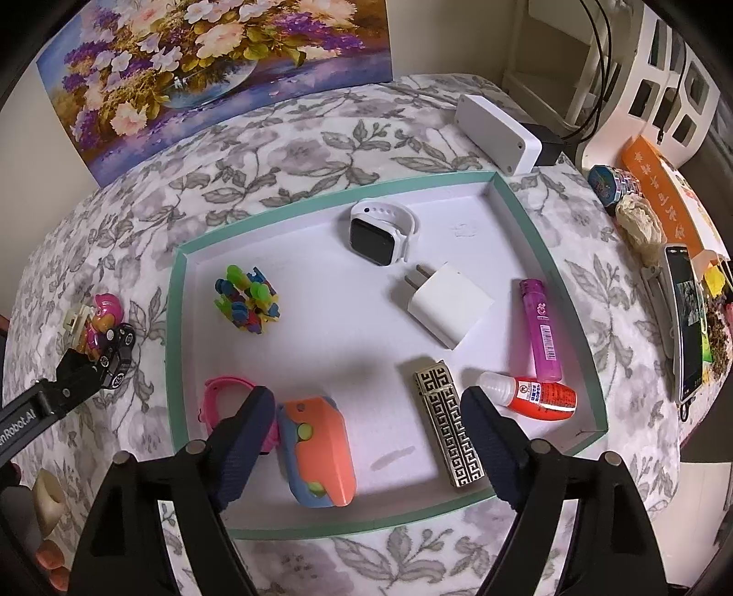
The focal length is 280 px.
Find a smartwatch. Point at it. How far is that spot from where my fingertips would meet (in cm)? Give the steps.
Where the fingertips would meet: pixel (367, 392), depth ≈ 12.9 cm
Smartwatch: pixel (383, 232), depth ≈ 18.3 cm
Ahead = object depth − fingertip depth = 18.3 − 12.9 = 5.4 cm
Right of the fingertips ≈ 1.1 cm
Down from the fingertips ≈ -9.2 cm
Distance = √(ahead² + right² + down²) = √(5.4² + 1.1² + (-9.2)²) = 10.7 cm
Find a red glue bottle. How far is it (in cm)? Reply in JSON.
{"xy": [530, 398], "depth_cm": 15.0}
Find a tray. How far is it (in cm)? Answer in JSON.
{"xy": [344, 338], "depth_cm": 19.3}
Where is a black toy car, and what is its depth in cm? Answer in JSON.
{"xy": [123, 336], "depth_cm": 18.7}
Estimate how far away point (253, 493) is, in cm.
15.8
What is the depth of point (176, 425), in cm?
15.5
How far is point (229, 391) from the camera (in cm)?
18.4
